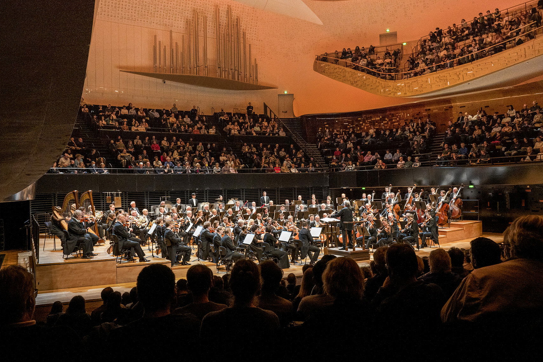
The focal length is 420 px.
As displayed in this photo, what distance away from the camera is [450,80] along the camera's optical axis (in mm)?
21069

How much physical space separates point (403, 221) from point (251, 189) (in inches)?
376

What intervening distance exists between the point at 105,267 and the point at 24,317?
882cm

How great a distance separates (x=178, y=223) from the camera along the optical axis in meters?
12.3

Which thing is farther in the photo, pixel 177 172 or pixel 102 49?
pixel 102 49

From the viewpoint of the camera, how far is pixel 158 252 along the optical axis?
12956 mm

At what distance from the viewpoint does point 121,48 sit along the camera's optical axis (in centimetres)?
2511

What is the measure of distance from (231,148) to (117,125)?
6031mm

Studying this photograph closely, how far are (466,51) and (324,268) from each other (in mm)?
20874

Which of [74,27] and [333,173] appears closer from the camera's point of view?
[74,27]

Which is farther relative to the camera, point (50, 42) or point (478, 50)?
point (478, 50)

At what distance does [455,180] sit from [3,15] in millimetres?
19118

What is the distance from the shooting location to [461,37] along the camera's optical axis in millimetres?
22067

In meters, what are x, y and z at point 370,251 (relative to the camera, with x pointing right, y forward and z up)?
(3.40, 14.50, -2.42)

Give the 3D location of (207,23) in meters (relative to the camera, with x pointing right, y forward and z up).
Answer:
(-4.18, 27.46, 10.25)

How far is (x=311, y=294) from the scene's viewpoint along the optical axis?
389 centimetres

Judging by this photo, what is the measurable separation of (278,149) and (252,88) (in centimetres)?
643

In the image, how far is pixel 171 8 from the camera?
26.1 meters

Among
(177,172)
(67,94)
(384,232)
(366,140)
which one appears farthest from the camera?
(366,140)

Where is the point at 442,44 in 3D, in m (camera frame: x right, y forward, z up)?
(9.37, 23.00, 7.48)

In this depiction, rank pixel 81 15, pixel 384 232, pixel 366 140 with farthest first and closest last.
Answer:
1. pixel 366 140
2. pixel 384 232
3. pixel 81 15

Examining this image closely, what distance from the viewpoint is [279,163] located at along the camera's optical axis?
23337 millimetres

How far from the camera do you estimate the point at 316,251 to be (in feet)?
39.8
